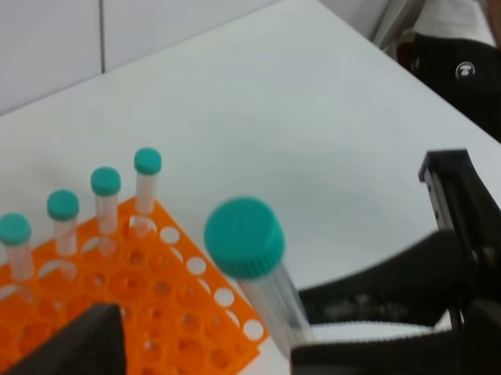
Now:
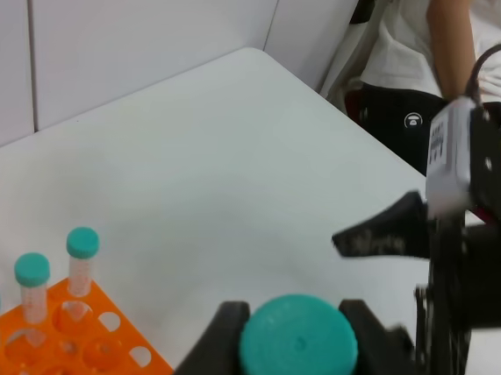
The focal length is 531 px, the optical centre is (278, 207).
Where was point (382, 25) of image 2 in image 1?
out of view
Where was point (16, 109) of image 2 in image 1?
[87, 49]
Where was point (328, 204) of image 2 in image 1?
[373, 145]
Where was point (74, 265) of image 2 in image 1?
[140, 182]
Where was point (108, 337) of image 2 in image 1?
[169, 250]
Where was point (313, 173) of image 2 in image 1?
[359, 116]
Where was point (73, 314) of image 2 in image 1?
[138, 232]
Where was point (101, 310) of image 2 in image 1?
[163, 225]
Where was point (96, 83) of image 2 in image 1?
[156, 27]
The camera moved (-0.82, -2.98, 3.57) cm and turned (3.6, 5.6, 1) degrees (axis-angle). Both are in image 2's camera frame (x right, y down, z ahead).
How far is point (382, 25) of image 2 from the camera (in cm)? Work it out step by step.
Match in image 1: out of view, so can't triangulate
Estimated depth ≈ 91.6 cm
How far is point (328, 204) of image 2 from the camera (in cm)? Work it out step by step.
Match in image 1: (373, 145)
Lens distortion: small
Corrected for the turn = (373, 145) rotated by (-3.6, -5.6, -1) degrees = (319, 178)
Shift in y = 178 − 204 = -26 px
Pixels from centre = 178 − 207 = -29 px
Depth = (focal length × move down − pixels from centre × move ahead) / shift = (531 × (-2.98) − (-29) × 3.57) / (-26) = (-1582.38 − (-103.53)) / (-26) = -1478.85 / (-26) = 56.9 cm
